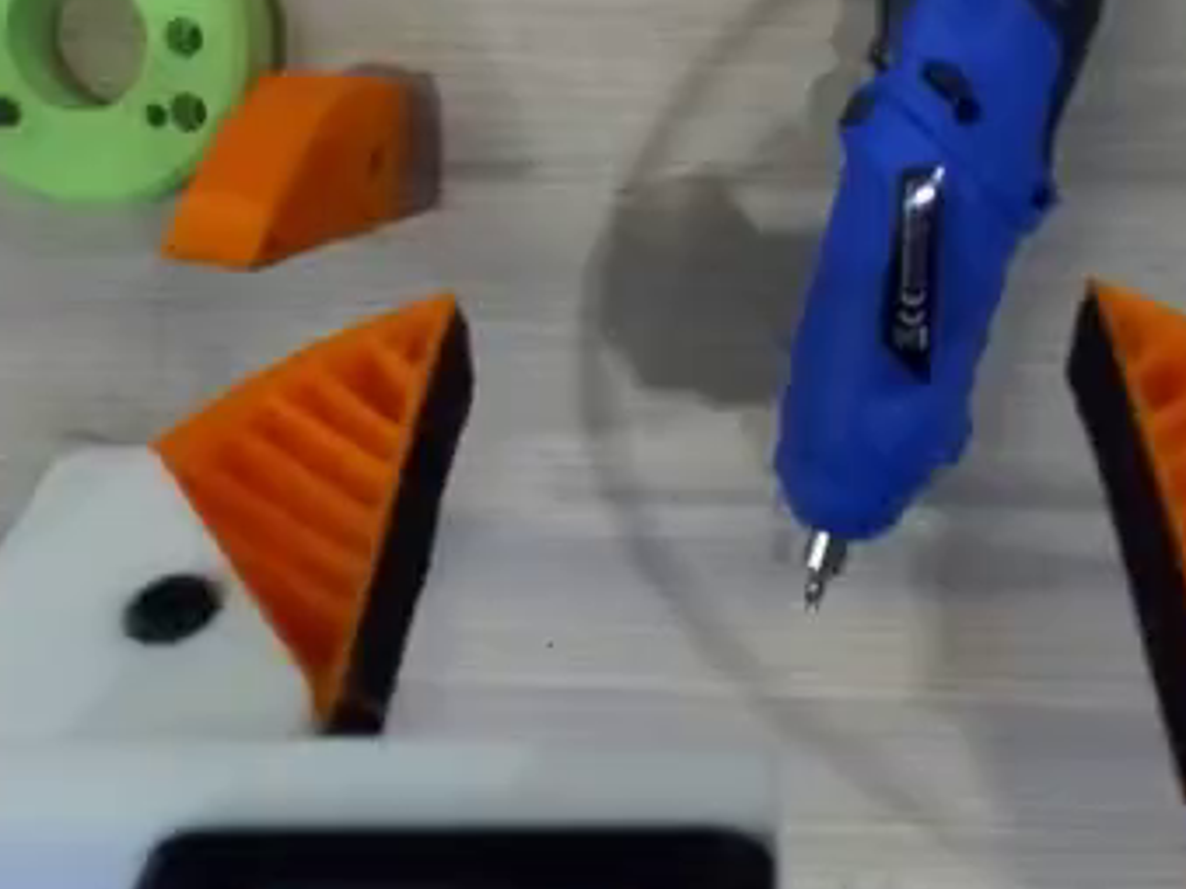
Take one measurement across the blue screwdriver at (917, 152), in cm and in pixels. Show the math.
Real size ≈ 5.2 cm
Opposite edges: (841, 134), (1052, 185)
Size in pixels = sqrt((1052 - 841)^2 + (185 - 134)^2) = 217 px
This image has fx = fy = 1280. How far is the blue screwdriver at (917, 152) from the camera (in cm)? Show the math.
Depth = focal length * real size / size in pixels = 1280 * 5.2 / 217 = 30.7 cm
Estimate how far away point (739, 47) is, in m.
0.34
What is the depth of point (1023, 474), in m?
0.35
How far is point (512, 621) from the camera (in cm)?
36.9
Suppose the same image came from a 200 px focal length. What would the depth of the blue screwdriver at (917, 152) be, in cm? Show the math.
Depth = focal length * real size / size in pixels = 200 * 5.2 / 217 = 4.8 cm
